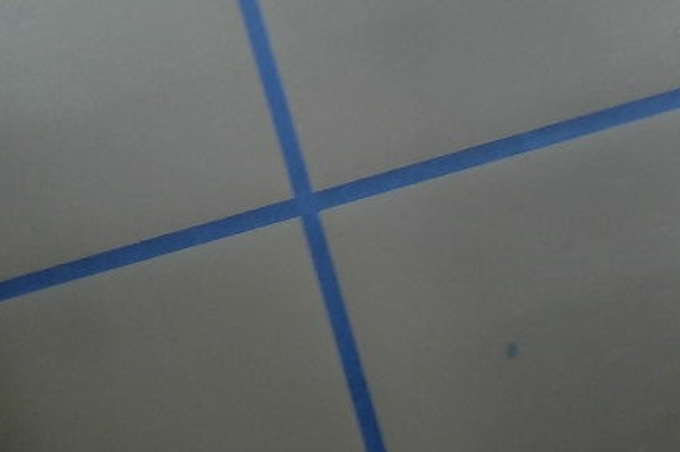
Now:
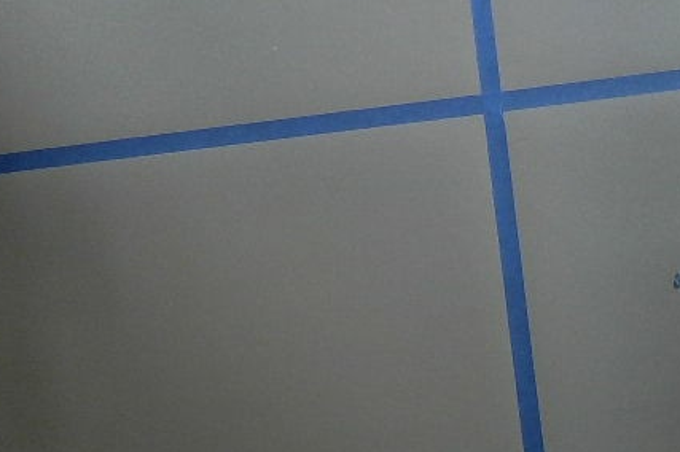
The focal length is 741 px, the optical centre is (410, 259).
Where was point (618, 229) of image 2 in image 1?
[445, 308]
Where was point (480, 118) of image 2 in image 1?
[298, 221]
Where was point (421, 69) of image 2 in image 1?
[233, 183]
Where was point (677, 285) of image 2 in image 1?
[511, 353]
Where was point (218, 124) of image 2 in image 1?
[48, 267]
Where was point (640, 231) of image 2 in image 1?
[467, 306]
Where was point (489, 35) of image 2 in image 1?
[293, 140]
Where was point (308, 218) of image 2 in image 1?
[147, 345]
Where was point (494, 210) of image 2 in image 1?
[324, 308]
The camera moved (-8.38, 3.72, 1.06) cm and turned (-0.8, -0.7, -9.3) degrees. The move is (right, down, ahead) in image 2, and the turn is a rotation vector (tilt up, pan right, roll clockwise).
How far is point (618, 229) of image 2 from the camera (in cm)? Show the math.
Same point in image 1: (445, 308)
Lens distortion: small
Without the rotation = (445, 308) rotated by (0.8, 0.7, 9.3) degrees = (446, 303)
Parallax in x = 446 - 618 = -172 px
Pixels from centre = 446 - 410 = 36 px
Depth = (focal length * move right - pixels from centre * move ahead) / parallax = (741 * (-8.38) - 36 * 1.06) / (-172) = (-6209.58 - 38.16) / (-172) = -6247.74 / (-172) = 36.3 cm
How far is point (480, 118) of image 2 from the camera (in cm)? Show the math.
Same point in image 1: (298, 221)
Lens distortion: small
Without the rotation = (298, 221) rotated by (0.8, 0.7, 9.3) degrees = (316, 194)
Parallax in x = 316 - 480 = -164 px
Pixels from centre = 316 - 410 = -94 px
Depth = (focal length * move right - pixels from centre * move ahead) / parallax = (741 * (-8.38) - (-94) * 1.06) / (-164) = (-6209.58 - (-99.64)) / (-164) = -6109.94 / (-164) = 37.3 cm
